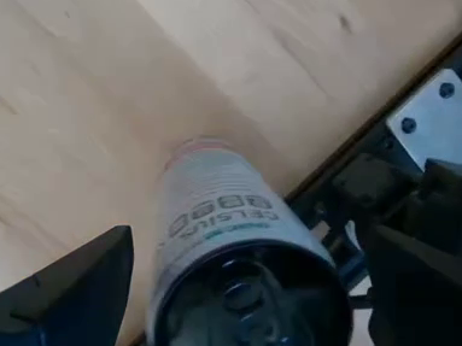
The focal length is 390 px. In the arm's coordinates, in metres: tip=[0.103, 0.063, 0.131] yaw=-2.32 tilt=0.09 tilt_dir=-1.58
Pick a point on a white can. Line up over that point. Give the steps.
White can: at (240, 280)
Where the gripper would land: (258, 243)
Offset right in the picture ≈ -0.007 m
Offset up in the picture ≈ -0.005 m
Picture right, in the arm's axes = (cos(yaw), sin(yaw)) = (cos(-2.32), sin(-2.32)) = (-0.681, -0.732)
Picture up, in the arm's axes = (-sin(yaw), cos(yaw)) = (0.732, -0.681)
Move = offset right · picture right + offset up · picture up = -0.007 · (-0.681, -0.732) + (-0.005) · (0.732, -0.681) = (0.001, 0.009) m
New position = tip + move = (0.103, 0.063) + (0.001, 0.009) = (0.104, 0.072) m
Distance to move = √(0.001² + 0.009²) = 0.009 m
Lined up before moving (within 0.02 m)? 0.009 < 0.02, so yes
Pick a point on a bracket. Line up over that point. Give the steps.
Bracket: at (439, 123)
Where the gripper would land: (258, 243)
Offset right in the picture ≈ 0.121 m
Offset up in the picture ≈ 0.013 m
Picture right, in the arm's axes = (cos(yaw), sin(yaw)) = (cos(-2.32), sin(-2.32)) = (-0.681, -0.732)
Picture up, in the arm's axes = (-sin(yaw), cos(yaw)) = (0.732, -0.681)
Move = offset right · picture right + offset up · picture up = 0.121 · (-0.681, -0.732) + 0.013 · (0.732, -0.681) = (-0.073, -0.097) m
New position = tip + move = (0.103, 0.063) + (-0.073, -0.097) = (0.030, -0.034) m
Distance to move = √((-0.073)² + (-0.097)²) = 0.121 m
Lined up before moving (within 0.02 m)? 0.121 ≥ 0.02, so no
